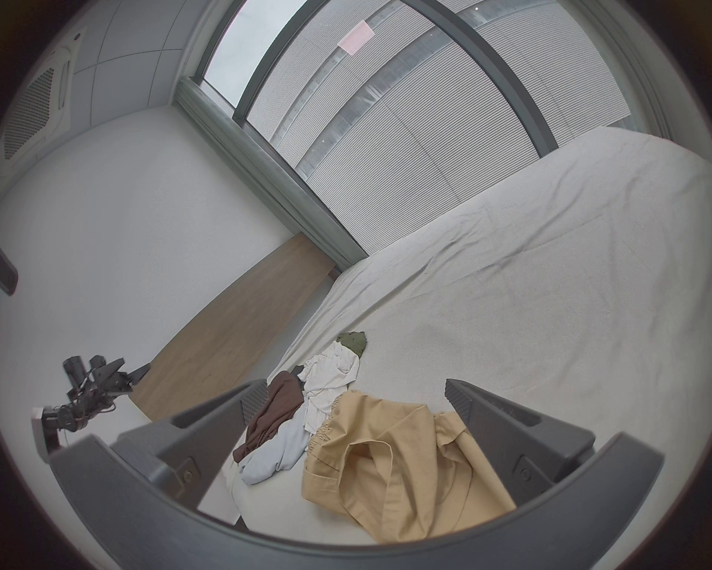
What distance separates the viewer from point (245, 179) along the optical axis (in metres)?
1.30

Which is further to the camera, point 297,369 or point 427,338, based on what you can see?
point 297,369

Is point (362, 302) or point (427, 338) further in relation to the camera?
point (362, 302)

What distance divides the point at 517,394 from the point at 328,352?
54.1 cm

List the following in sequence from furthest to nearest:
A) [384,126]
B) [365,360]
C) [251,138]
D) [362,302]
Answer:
[251,138]
[384,126]
[362,302]
[365,360]

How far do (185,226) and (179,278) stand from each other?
0.36 m

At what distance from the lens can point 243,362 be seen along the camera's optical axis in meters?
0.85

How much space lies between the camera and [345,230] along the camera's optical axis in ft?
4.67

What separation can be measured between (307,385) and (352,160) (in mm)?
1267

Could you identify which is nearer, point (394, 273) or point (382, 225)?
point (394, 273)

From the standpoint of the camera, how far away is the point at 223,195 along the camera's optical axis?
1.17 metres

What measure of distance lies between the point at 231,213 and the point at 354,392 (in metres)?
1.41

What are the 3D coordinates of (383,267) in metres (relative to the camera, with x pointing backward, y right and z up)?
(-0.965, 0.144, 0.093)

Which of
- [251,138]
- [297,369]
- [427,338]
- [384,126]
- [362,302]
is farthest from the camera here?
[251,138]

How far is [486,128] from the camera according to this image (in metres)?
0.72

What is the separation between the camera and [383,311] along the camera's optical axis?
63.4cm

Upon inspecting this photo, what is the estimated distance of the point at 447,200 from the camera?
104.1 centimetres

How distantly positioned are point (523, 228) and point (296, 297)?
3.875ft

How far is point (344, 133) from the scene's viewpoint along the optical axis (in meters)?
1.02

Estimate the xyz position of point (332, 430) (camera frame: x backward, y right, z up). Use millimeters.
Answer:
(-303, -43, -268)

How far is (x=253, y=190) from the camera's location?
1.35m

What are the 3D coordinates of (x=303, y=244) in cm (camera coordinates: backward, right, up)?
(-141.8, -39.9, 31.2)

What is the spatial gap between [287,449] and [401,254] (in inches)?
35.37
